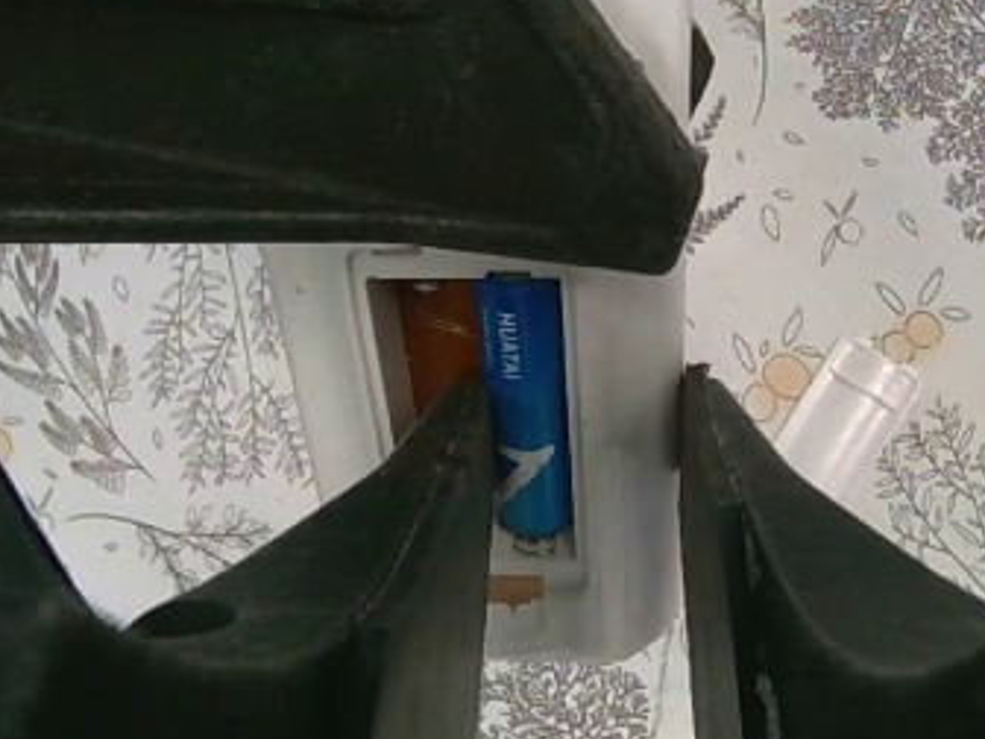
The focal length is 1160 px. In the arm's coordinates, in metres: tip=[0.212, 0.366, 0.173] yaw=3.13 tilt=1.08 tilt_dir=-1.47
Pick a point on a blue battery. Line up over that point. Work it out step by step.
Blue battery: at (526, 368)
Going straight down, the gripper lands at: (591, 404)
Error right in the image ≈ -0.003 m
Error up in the image ≈ 0.003 m
Image right, in the arm's axes = (cos(yaw), sin(yaw)) = (cos(3.13), sin(3.13)) = (-1.000, 0.012)
Image up, in the arm's axes = (-sin(yaw), cos(yaw)) = (-0.012, -1.000)
Move = error right × image right + error up × image up = -0.003 × (-1.000, 0.012) + 0.003 × (-0.012, -1.000) = (0.003, -0.003) m
Target = tip + move = (0.212, 0.366) + (0.003, -0.003) = (0.215, 0.363) m
Length of the move = √(0.003² + (-0.003)²) = 0.004 m
Lined up to begin with (within 0.02 m)? 0.004 < 0.02, so yes
